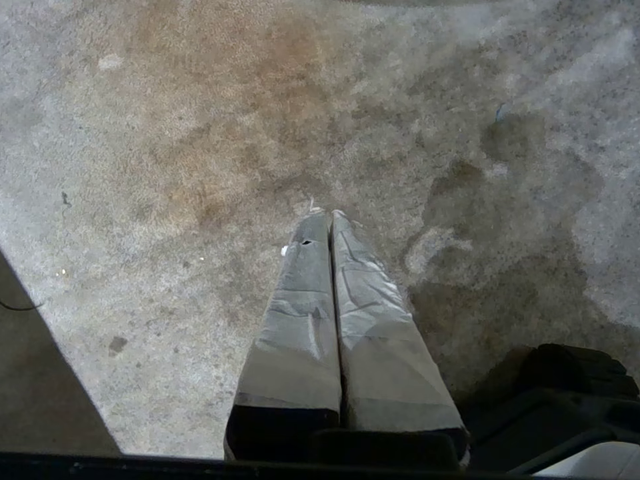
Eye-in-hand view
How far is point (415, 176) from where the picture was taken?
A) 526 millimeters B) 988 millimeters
A
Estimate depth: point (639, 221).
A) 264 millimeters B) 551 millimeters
B
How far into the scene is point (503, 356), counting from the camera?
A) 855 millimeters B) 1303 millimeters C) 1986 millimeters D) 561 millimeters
D
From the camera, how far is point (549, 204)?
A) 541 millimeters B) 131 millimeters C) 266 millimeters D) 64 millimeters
A
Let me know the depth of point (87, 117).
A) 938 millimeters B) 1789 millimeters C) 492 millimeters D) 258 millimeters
C
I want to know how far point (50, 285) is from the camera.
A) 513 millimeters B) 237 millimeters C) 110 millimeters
A
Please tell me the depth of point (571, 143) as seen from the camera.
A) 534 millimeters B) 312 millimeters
A
